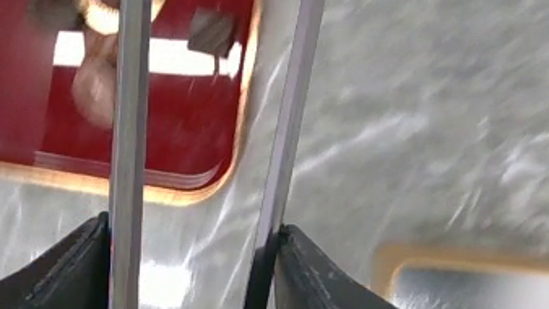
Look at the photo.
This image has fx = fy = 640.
What's the grasp width for the chocolate near (211, 31)? Measure in inches. Number only.
0.9
Find the distance between the red tray near (17, 122) and the chocolate near (211, 31). Measure in inches. Number only.
5.1
